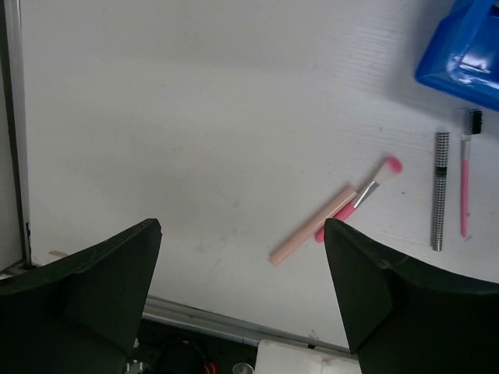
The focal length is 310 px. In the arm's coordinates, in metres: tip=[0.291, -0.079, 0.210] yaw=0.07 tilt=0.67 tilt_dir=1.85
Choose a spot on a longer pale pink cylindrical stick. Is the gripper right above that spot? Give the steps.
Longer pale pink cylindrical stick: pixel (345, 196)
Going straight down, the gripper lands at: (275, 163)
Offset right in the image ~ 0.077 m
Offset up in the image ~ -0.033 m
Image right, in the arm's axes = (cos(yaw), sin(yaw)) = (cos(0.07), sin(0.07)) = (0.998, 0.070)
Image up, in the arm's axes = (-sin(yaw), cos(yaw)) = (-0.070, 0.998)
Move = offset right * image right + offset up * image up = 0.077 * (0.998, 0.070) + (-0.033) * (-0.070, 0.998) = (0.079, -0.028) m
Goal = tip + move = (0.291, -0.079) + (0.079, -0.028) = (0.370, -0.107) m
Distance to move = sqrt(0.079**2 + (-0.028)**2) = 0.084 m
Lined up (within 0.02 m)? 0.084 >= 0.02, so no
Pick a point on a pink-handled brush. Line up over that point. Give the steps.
Pink-handled brush: pixel (392, 167)
Going straight down, the gripper lands at: (275, 163)
Offset right in the image ~ 0.123 m
Offset up in the image ~ -0.001 m
Image right, in the arm's axes = (cos(yaw), sin(yaw)) = (cos(0.07), sin(0.07)) = (0.998, 0.070)
Image up, in the arm's axes = (-sin(yaw), cos(yaw)) = (-0.070, 0.998)
Move = offset right * image right + offset up * image up = 0.123 * (0.998, 0.070) + (-0.001) * (-0.070, 0.998) = (0.123, 0.008) m
Goal = tip + move = (0.291, -0.079) + (0.123, 0.008) = (0.414, -0.071) m
Distance to move = sqrt(0.123**2 + 0.008**2) = 0.123 m
Already lined up (within 0.02 m)? 0.123 >= 0.02, so no
